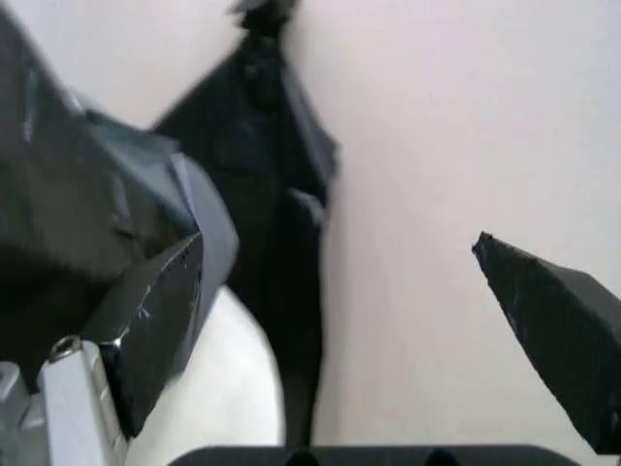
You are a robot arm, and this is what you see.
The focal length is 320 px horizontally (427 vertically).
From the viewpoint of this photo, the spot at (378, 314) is 36.5 cm away.
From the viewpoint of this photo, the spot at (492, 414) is 32.8 cm away.
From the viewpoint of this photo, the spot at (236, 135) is 39.3 cm away.
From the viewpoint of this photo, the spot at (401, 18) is 34.3 cm away.
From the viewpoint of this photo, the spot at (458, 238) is 33.2 cm away.
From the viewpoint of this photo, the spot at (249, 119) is 39.0 cm away.
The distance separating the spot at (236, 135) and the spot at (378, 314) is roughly 23.7 cm.
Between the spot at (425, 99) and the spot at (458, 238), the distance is 11.7 cm.
